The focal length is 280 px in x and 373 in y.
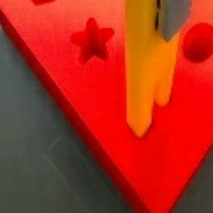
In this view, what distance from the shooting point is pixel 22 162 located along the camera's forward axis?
0.261m

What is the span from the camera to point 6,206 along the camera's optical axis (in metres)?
0.249

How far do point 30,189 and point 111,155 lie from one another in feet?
0.281

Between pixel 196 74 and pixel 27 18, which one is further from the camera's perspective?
pixel 27 18

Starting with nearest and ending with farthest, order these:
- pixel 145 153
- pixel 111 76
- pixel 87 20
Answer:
pixel 145 153 → pixel 111 76 → pixel 87 20

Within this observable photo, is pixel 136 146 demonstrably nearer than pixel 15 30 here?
Yes

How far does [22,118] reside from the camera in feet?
0.905

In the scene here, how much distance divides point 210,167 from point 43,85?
17.2cm

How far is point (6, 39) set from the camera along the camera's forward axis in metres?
0.309

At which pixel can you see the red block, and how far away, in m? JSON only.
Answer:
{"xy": [71, 13], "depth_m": 0.255}

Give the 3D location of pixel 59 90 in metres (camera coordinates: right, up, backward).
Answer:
(-0.039, 0.010, -0.235)

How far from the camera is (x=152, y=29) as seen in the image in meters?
0.131

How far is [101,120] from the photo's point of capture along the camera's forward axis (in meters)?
0.217

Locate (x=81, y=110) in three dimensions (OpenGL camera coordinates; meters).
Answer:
(-0.019, -0.002, -0.221)

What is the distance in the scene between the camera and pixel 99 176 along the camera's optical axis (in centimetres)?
25.2

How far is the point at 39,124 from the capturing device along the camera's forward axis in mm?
273

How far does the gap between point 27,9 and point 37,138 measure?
0.090 m

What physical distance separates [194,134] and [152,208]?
5.3cm
